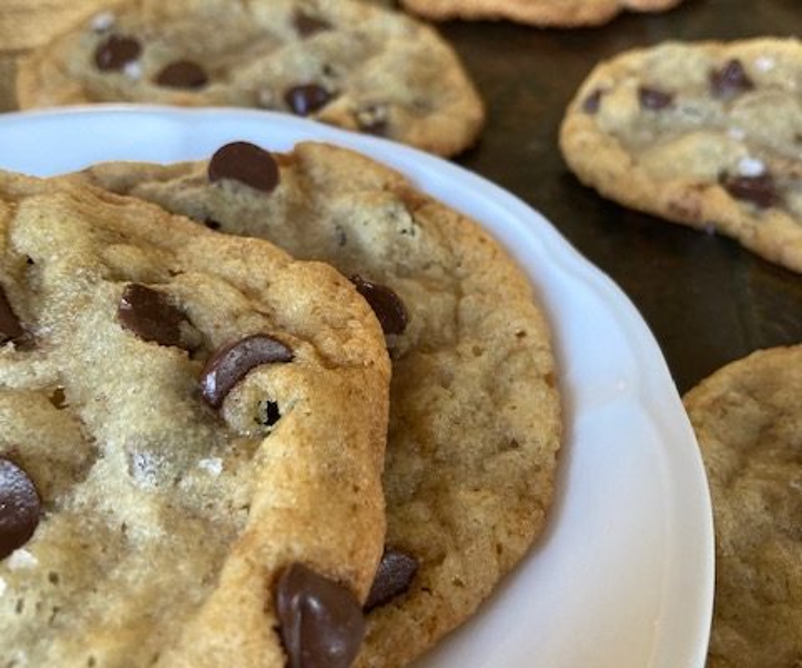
Taking depth into account, point (590, 441) and the chocolate chip at (239, 364) are 4.8 centimetres apart.
The camera depth at the chocolate chip at (239, 364) is 17.3 centimetres.
Of the two, point (400, 197) and point (669, 495), the farther is point (400, 197).
Looking through the camera, point (590, 441) is about 19.7 centimetres away.
Point (301, 331) sits 18.3 centimetres from the camera.
